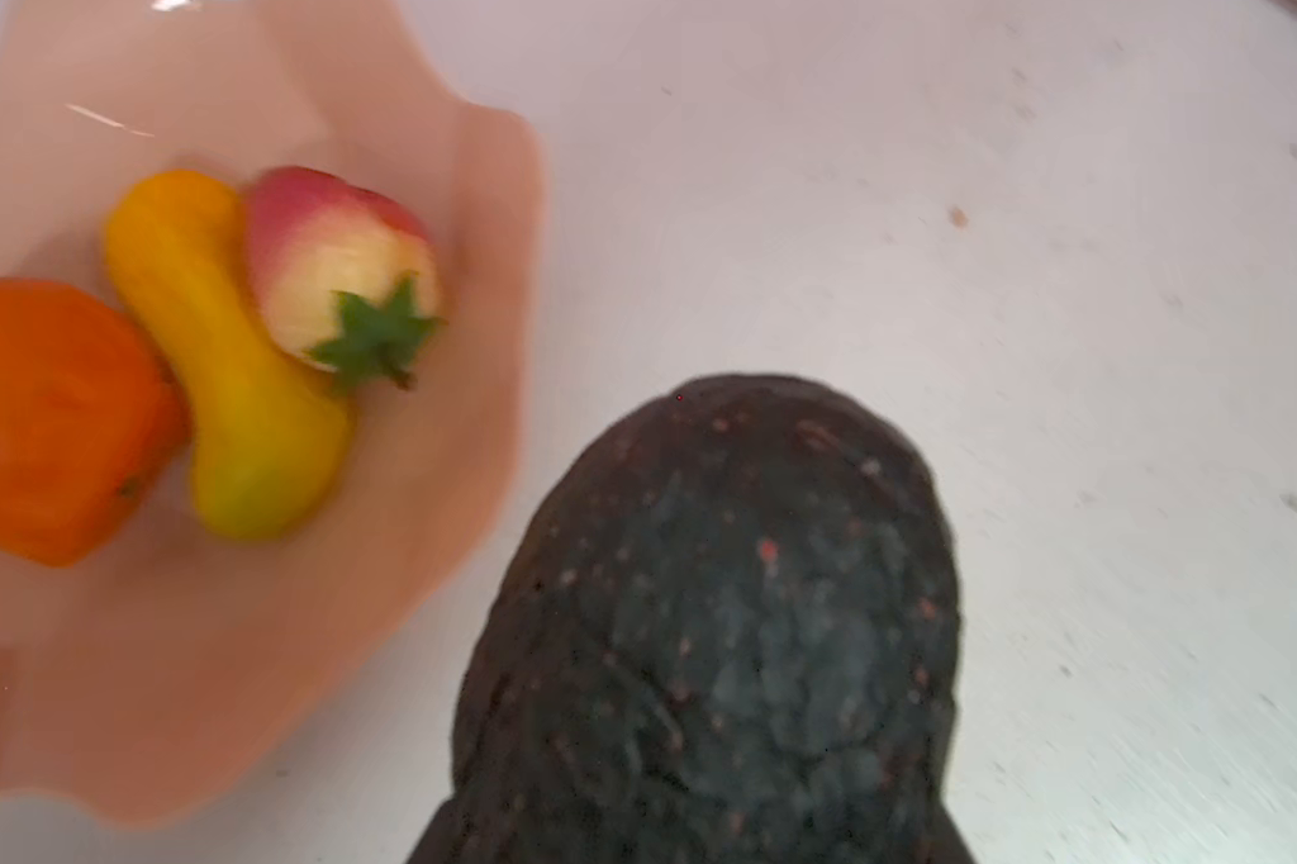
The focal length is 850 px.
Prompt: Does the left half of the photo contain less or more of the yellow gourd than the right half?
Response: More

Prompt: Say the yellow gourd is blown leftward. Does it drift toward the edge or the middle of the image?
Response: The edge

